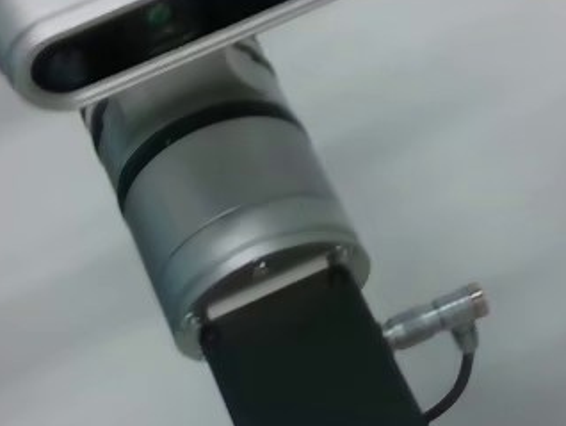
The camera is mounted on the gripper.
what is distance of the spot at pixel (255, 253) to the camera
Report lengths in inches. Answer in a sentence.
Measured from the camera, the spot at pixel (255, 253) is 11.0 inches away.
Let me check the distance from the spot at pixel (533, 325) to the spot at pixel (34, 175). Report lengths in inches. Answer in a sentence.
The spot at pixel (533, 325) and the spot at pixel (34, 175) sit about 12.7 inches from each other.
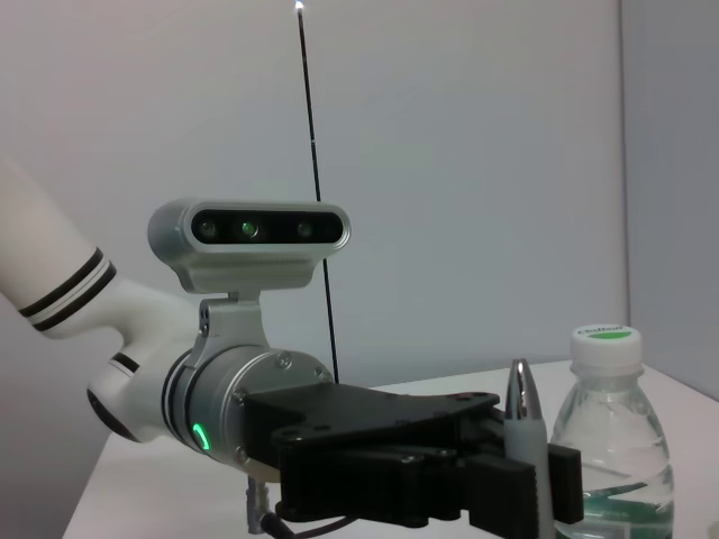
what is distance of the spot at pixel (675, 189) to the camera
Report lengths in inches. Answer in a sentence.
Measured from the camera, the spot at pixel (675, 189) is 27.3 inches away.
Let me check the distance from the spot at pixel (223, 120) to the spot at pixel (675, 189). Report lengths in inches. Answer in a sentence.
The spot at pixel (223, 120) and the spot at pixel (675, 189) sit about 18.8 inches from each other.
